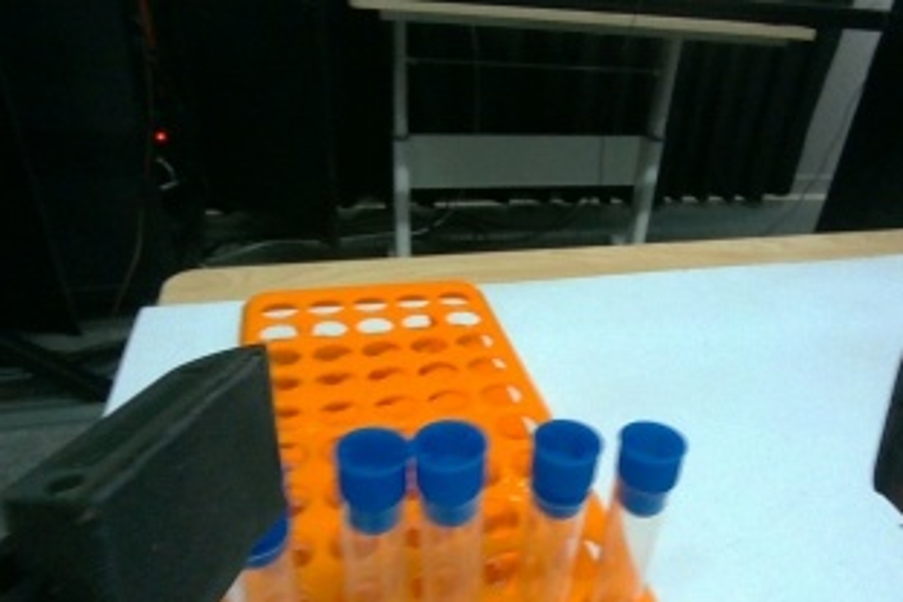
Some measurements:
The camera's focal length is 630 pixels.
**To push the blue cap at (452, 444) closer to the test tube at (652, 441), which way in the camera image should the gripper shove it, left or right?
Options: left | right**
right

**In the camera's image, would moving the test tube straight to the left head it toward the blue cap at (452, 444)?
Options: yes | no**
yes

